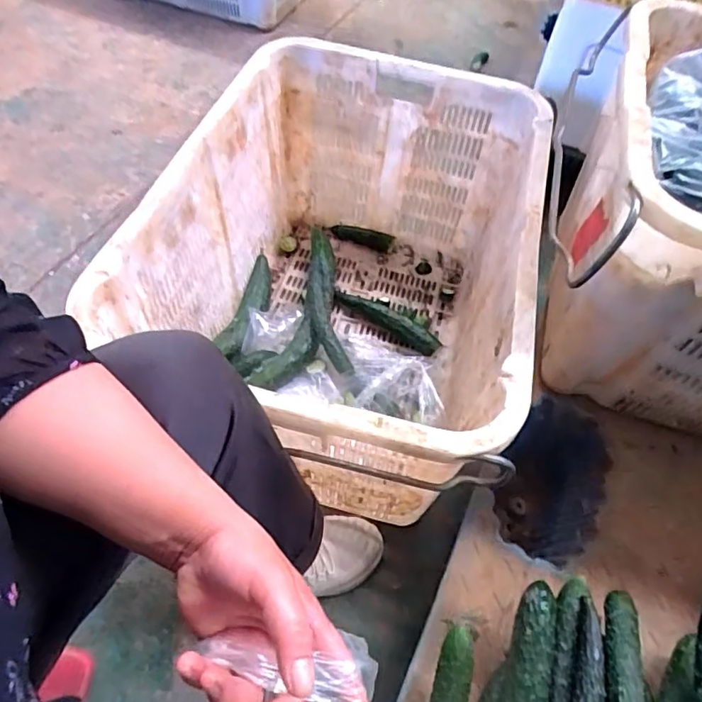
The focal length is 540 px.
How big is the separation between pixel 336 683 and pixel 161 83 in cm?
141.1

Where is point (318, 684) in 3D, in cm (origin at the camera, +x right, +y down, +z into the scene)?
(-1.9, 19.6, 31.9)

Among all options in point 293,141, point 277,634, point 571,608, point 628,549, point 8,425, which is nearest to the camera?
point 277,634

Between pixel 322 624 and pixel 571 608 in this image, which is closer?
pixel 322 624

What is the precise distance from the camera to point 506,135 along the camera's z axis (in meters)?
0.93

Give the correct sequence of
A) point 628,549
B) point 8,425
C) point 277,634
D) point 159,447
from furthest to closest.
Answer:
point 628,549 > point 159,447 > point 8,425 > point 277,634

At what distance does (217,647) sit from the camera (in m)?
0.32

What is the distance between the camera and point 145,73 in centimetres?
137.6

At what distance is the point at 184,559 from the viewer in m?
0.32

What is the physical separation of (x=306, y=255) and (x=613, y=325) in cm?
61.8

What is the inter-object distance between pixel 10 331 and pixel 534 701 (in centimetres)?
52.2

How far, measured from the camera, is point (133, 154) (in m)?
1.23

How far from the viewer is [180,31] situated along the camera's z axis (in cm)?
144.6

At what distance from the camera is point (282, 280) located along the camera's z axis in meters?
1.05

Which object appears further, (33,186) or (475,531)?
(33,186)

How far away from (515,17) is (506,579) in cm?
181.1

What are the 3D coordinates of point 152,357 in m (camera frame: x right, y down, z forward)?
(-0.142, 0.005, 0.390)

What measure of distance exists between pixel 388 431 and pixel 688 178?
0.41 metres

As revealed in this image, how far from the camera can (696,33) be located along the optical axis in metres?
0.74

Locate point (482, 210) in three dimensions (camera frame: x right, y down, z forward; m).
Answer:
(0.250, -0.268, 1.033)

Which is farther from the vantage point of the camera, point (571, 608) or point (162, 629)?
point (162, 629)

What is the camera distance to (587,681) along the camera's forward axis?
49.3 cm

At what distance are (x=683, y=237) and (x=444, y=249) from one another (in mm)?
655
